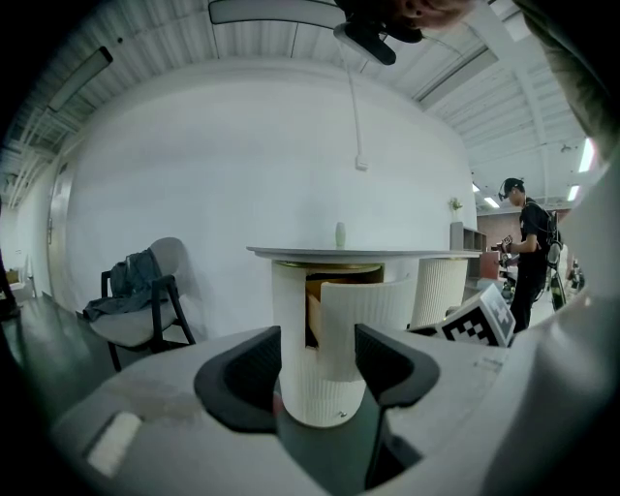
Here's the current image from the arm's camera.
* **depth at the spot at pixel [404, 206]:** 1010 mm.
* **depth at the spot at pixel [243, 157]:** 738 mm.
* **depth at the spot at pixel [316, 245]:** 863 mm.
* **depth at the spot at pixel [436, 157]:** 1116 mm.
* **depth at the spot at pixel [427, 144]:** 1084 mm.
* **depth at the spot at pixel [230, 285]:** 762 mm.
